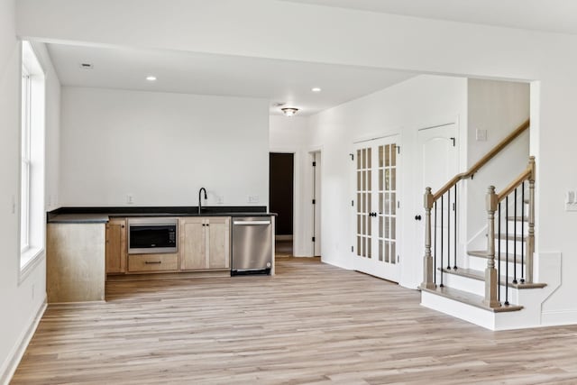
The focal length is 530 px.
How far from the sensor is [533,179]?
475cm

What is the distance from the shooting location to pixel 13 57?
3467 mm

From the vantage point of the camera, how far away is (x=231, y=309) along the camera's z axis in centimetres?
533

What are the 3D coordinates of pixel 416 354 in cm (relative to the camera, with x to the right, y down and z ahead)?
(92, 117, 384)

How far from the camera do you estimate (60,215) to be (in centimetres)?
641

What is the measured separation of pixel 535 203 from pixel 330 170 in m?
4.47

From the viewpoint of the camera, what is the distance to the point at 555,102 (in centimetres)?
479

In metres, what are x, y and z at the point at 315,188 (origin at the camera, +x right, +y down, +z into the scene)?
(0.49, -0.07, 9.78)

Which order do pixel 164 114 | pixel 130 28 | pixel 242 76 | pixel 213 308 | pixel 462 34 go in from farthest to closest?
pixel 164 114
pixel 242 76
pixel 213 308
pixel 462 34
pixel 130 28

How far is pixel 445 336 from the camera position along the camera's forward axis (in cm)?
432

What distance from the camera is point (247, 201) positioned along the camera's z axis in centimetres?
813

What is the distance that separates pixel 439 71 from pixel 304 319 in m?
2.47

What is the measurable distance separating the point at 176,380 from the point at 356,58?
8.72 ft

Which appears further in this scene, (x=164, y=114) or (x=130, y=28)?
(x=164, y=114)

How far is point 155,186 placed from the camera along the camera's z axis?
25.3 feet

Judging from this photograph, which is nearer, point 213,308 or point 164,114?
point 213,308

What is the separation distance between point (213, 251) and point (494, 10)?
473 centimetres

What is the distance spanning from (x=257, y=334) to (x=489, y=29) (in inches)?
127

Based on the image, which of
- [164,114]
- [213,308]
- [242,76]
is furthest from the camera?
[164,114]

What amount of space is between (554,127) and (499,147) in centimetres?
95

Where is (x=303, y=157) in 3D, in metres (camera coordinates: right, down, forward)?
(0.27, -0.64, 9.72)

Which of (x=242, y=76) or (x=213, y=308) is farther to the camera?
(x=242, y=76)

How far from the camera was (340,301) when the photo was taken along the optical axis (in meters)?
5.77
